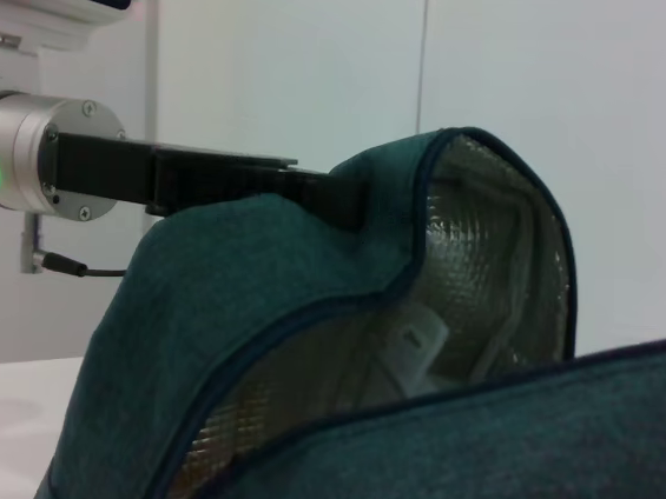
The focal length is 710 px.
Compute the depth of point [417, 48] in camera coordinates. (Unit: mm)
roughly 587 mm

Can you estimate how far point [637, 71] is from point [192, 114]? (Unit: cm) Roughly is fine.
roughly 64 cm

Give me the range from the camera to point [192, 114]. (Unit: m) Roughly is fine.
roughly 0.95 m

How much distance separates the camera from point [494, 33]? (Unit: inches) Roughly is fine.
roughly 20 in

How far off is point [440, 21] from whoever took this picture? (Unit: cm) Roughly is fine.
roughly 56 cm

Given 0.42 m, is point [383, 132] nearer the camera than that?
no

